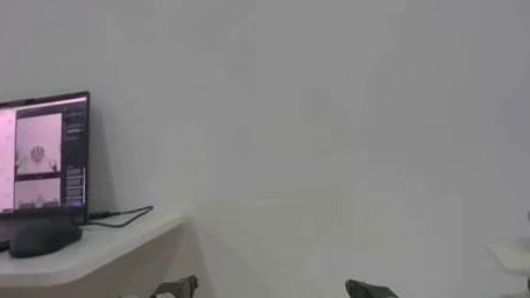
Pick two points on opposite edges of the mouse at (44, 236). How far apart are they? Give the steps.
Physical span ≈ 9.6 cm
Edges: (10, 243), (81, 229)
Span in pixels = √((81 - 10)² + (243 - 229)²) = 72 px
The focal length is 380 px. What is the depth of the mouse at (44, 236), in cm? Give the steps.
Depth = focal length · physical span / span in pixels = 380 · 9.6 / 72 = 50.7 cm
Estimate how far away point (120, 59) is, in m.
0.755
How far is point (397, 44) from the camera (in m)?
0.630
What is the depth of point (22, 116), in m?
0.789
